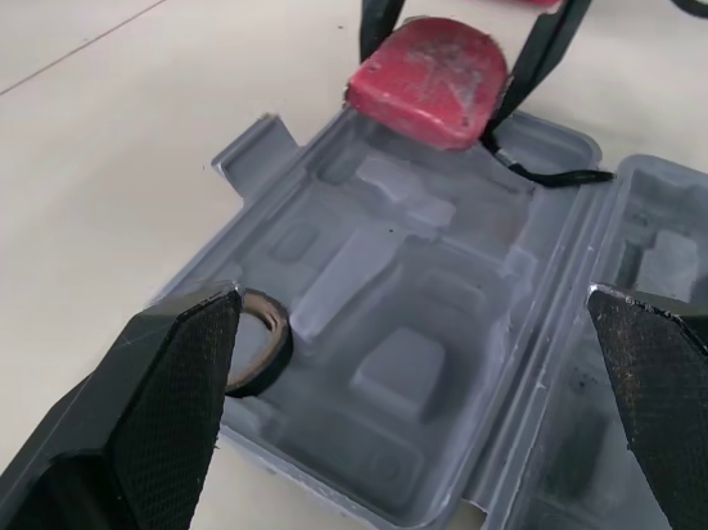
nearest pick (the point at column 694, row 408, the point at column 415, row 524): The point at column 694, row 408.
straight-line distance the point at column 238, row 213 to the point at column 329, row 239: 3.8 centimeters.
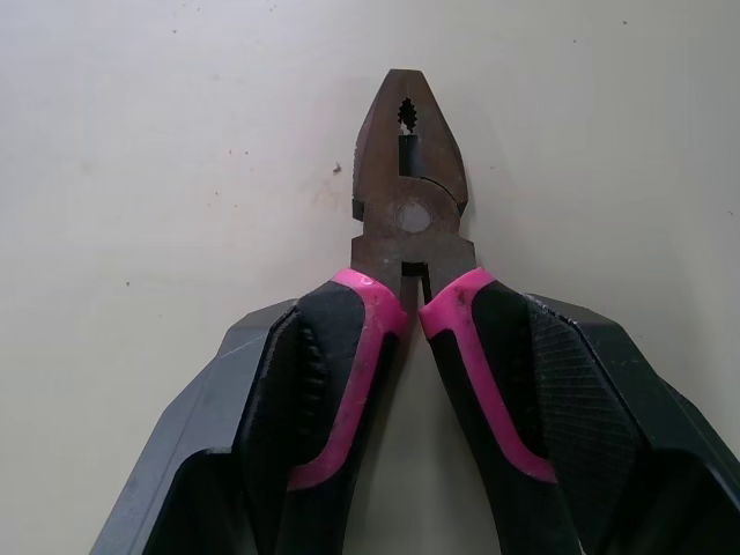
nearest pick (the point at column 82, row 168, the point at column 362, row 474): The point at column 362, row 474.
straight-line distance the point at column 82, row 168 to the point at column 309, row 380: 8.6 centimeters.
